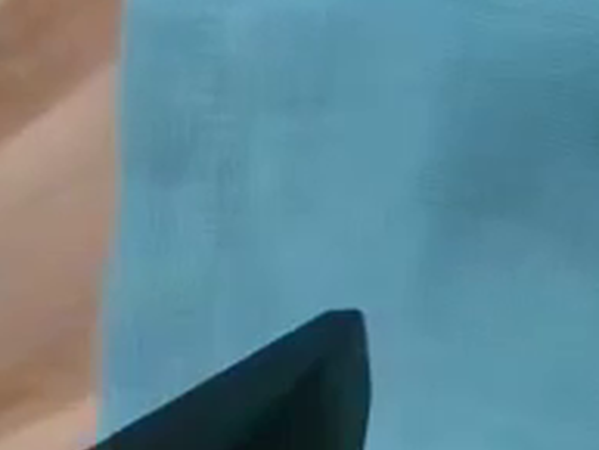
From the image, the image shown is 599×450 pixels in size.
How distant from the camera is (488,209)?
12.2cm

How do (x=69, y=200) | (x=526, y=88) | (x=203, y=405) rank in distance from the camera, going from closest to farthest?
1. (x=203, y=405)
2. (x=526, y=88)
3. (x=69, y=200)

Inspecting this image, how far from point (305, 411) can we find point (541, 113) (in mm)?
47

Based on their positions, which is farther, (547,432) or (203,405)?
(547,432)

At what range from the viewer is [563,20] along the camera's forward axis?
0.108 m

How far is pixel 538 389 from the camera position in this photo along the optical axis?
0.410 ft

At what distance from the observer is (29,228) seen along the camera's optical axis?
0.583 feet

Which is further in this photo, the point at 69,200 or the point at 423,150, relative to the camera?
the point at 69,200

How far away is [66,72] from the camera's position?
0.162 meters

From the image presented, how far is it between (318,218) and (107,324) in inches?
1.89

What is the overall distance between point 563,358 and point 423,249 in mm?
23

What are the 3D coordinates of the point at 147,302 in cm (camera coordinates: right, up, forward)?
(-2.2, -1.2, 16.3)

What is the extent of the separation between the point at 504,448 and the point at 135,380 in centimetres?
6.4

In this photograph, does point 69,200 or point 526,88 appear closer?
point 526,88

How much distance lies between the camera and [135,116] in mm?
154

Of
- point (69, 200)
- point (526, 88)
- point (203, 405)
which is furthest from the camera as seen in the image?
point (69, 200)

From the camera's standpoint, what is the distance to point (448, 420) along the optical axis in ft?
0.440

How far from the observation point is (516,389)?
127 mm

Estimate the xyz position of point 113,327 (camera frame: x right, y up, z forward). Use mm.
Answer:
(-27, -16, 169)

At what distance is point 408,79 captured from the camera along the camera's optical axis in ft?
0.404

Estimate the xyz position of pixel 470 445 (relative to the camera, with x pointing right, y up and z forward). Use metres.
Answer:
(0.023, -0.029, 0.133)

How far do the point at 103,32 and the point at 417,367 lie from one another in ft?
0.219

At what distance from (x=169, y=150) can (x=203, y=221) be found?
11 mm
